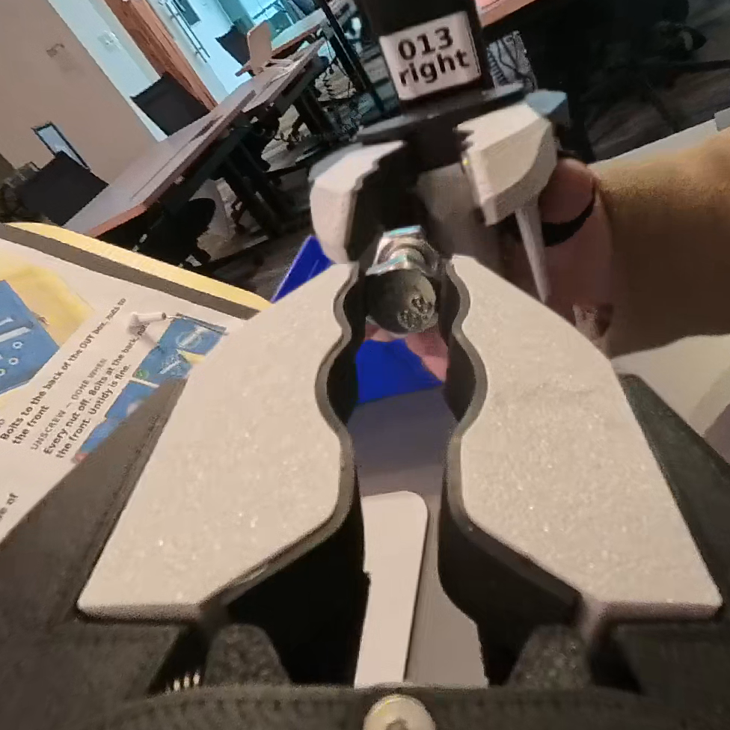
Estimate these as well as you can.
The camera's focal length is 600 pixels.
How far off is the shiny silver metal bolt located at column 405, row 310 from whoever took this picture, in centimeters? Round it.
Roughly 13 centimeters

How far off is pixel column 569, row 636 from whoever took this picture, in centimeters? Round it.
Roughly 6 centimeters

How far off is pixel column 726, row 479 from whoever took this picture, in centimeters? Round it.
Roughly 7 centimeters

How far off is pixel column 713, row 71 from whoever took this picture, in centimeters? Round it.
Roughly 222 centimeters

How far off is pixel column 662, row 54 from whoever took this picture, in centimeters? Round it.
Roughly 234 centimeters

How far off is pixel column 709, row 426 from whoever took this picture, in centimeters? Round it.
Roughly 38 centimeters

